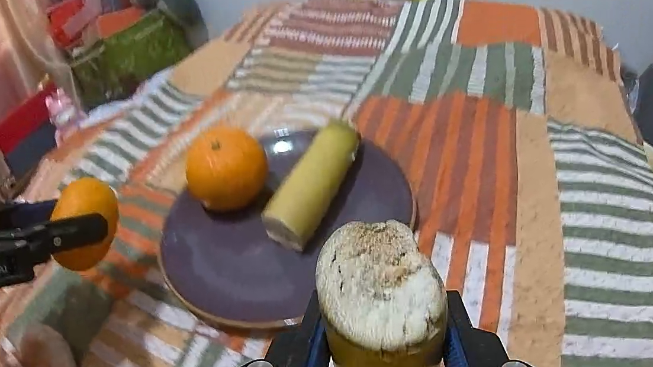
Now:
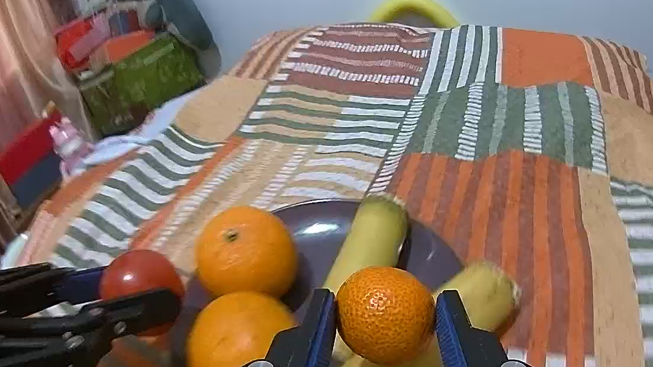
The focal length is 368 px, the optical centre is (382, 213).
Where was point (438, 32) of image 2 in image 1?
[407, 3]
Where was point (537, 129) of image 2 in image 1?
[481, 77]
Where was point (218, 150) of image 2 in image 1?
[206, 101]
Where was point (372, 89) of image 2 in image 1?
[343, 50]
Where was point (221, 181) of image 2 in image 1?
[208, 125]
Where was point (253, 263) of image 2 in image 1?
[230, 168]
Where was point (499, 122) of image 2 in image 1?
[450, 72]
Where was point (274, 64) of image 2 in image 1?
[259, 31]
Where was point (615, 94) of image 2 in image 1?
[562, 53]
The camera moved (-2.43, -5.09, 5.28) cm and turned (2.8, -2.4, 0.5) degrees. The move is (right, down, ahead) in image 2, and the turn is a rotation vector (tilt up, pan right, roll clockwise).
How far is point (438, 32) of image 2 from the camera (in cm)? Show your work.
Match in image 1: (407, 3)
Lens distortion: too large to triangulate
Depth ≈ 51.0 cm
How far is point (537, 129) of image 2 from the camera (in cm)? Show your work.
Match in image 1: (481, 77)
Lens distortion: too large to triangulate
Depth ≈ 31.4 cm
